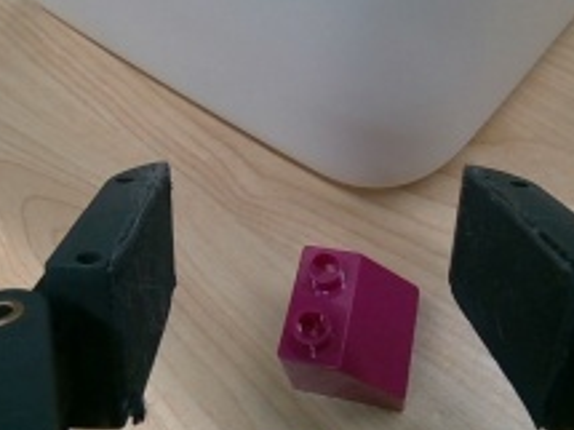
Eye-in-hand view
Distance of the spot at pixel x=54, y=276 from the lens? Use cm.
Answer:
7.1
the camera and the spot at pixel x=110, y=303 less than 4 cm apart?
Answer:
no
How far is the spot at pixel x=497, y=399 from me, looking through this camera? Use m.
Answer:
0.158
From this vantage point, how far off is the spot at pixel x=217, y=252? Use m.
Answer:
0.193
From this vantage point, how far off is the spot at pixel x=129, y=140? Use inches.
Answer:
8.8
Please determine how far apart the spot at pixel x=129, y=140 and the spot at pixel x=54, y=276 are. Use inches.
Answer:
6.3
